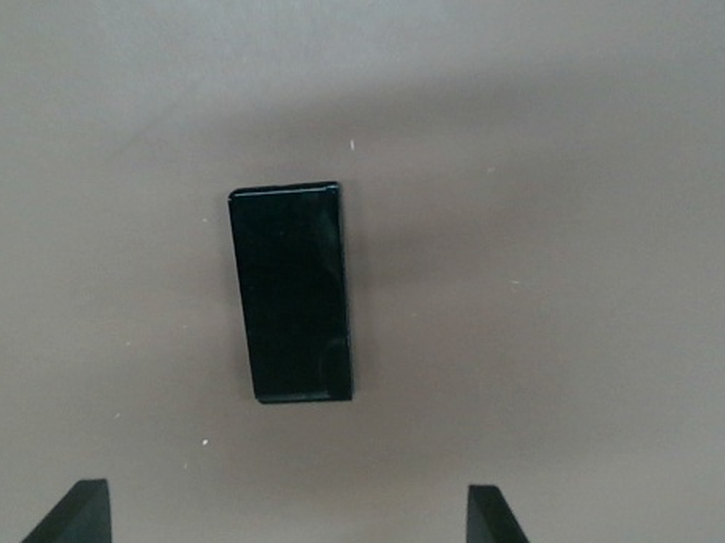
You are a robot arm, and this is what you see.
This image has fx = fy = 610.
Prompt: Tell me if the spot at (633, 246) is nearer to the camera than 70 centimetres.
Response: yes

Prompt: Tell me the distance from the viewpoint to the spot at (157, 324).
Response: approximately 42.1 centimetres

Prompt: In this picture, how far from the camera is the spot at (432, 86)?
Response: approximately 37.0 centimetres

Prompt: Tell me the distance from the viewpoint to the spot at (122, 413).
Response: approximately 44.7 centimetres

